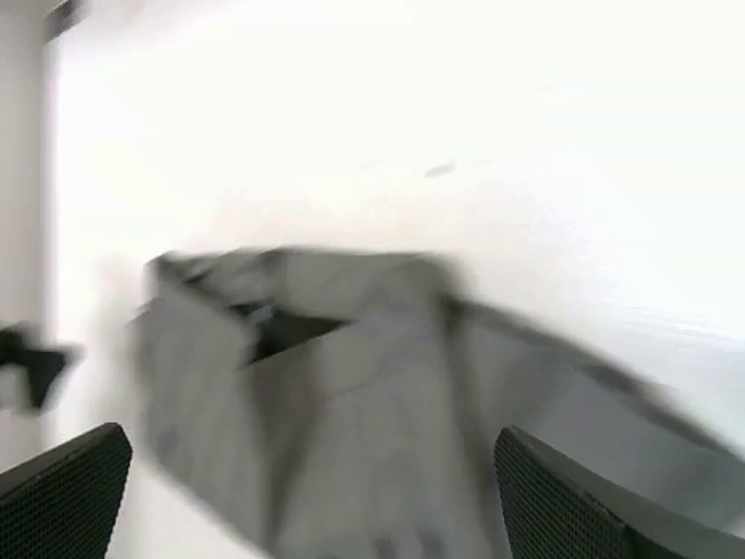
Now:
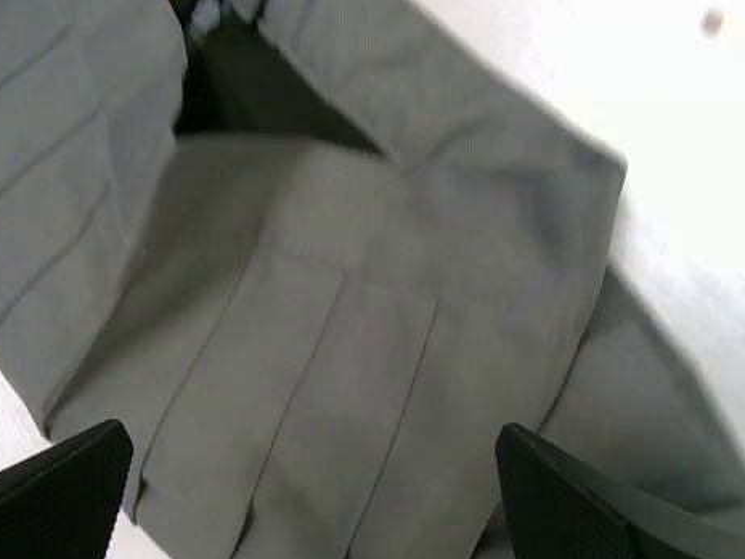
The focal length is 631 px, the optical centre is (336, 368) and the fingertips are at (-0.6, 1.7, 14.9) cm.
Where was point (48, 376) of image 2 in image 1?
[259, 521]
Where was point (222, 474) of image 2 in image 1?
[363, 531]
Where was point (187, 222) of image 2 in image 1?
[274, 407]
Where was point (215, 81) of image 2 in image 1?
[281, 340]
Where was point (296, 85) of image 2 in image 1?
[310, 321]
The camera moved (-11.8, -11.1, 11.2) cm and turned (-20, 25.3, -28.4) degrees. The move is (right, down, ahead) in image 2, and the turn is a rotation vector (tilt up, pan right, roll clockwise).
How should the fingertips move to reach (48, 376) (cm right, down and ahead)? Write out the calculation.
Same point in image 1: (259, 521)
Lens distortion: small
Corrected for the turn = (259, 521) rotated by (20, -25.3, 28.4) degrees = (-71, 167)
Disparity in y = 167 − 376 = -209 px
Pixels from centre = 167 − 368 = -201 px
Depth = (focal length × move down − pixels from centre × move ahead) / disparity = (631 × (-11.1) − (-201) × 11.2) / (-209) = (-7004.1 − (-2251.2)) / (-209) = -4752.9 / (-209) = 22.7 cm
Right of the camera = (x − centre x) × depth / focal length = (48 − 336) × 22.7 / 631 = -10.4 cm
Down from the camera = (y − centre y) × depth / focal length = (376 − 368) × 22.7 / 631 = 0.3 cm
From the fingertips = (right, down, depth) − fingertips = (-10.4, 0.3, 22.7) − (-0.6, 1.7, 14.9) = (-9.8, -1.4, 7.8) cm
Between the fingers? no
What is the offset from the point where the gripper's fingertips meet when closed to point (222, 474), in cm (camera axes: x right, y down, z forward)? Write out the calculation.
Same point in image 1: (363, 531)
Lens distortion: small
Corrected for the turn = (363, 531) rotated by (20, -25.3, 28.4) degrees = (49, 237)
Disparity in y = 237 − 474 = -237 px
Pixels from centre = 237 − 368 = -131 px
Depth = (focal length × move down − pixels from centre × move ahead) / disparity = (631 × (-11.1) − (-131) × 11.2) / (-237) = (-7004.1 − (-1467.2)) / (-237) = -5536.9 / (-237) = 23.4 cm
Right of the camera = (x − centre x) × depth / focal length = (222 − 336) × 23.4 / 631 = -4.2 cm
Down from the camera = (y − centre y) × depth / focal length = (474 − 368) × 23.4 / 631 = 3.9 cm
From the fingertips = (right, down, depth) − fingertips = (-4.2, 3.9, 23.4) − (-0.6, 1.7, 14.9) = (-3.6, 2.2, 8.5) cm
Between the fingers? no
